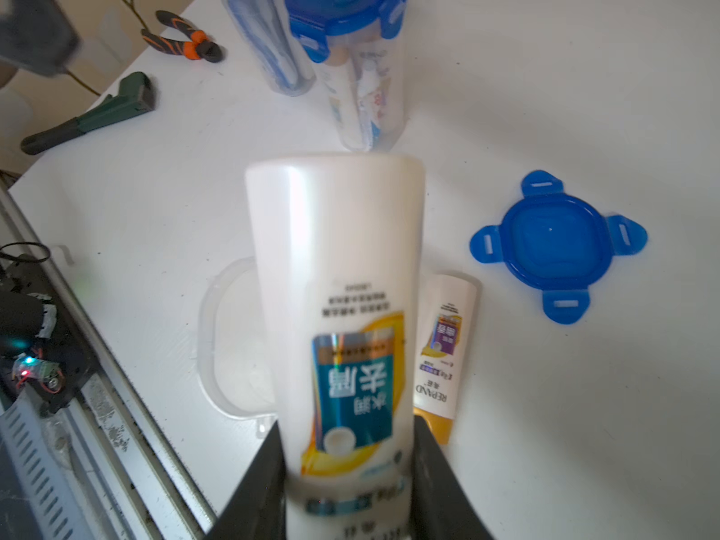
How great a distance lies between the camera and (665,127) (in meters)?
0.29

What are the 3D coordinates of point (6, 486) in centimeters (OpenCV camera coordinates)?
(-34.9, 19.9, 28.2)

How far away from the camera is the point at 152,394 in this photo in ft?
0.95

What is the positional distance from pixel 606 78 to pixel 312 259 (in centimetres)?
40.2

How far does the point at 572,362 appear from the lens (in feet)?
0.81

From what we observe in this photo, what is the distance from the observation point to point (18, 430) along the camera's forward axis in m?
0.30

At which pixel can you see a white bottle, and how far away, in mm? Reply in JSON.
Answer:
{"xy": [339, 261], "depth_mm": 69}

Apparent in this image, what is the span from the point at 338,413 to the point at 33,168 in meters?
0.61

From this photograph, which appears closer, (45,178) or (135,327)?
(135,327)

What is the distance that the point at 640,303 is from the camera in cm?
25.4

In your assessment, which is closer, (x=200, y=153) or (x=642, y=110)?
(x=642, y=110)

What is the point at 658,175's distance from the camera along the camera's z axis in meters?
0.28

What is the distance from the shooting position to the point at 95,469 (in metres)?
0.28

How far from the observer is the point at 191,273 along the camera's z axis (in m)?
0.32

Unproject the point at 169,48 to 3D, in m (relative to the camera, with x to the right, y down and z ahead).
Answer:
(-0.286, -0.309, 0.430)

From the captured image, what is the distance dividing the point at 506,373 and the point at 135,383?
0.35 m

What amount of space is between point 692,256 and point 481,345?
18.0 cm

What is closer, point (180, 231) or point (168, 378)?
point (168, 378)
